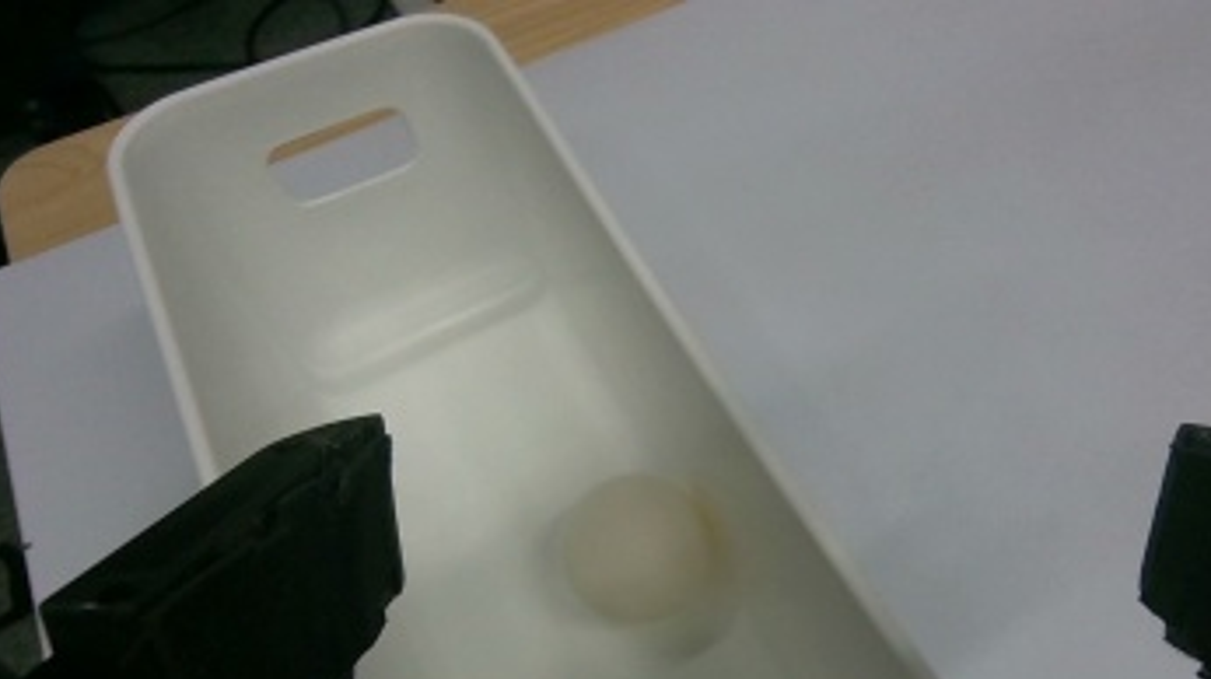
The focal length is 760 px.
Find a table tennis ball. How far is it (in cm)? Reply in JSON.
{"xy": [642, 551], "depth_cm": 22.9}
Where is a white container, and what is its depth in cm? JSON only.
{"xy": [435, 295], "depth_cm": 27.1}
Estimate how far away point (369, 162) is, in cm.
31.6
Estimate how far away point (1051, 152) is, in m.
0.309
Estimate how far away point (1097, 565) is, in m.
0.227
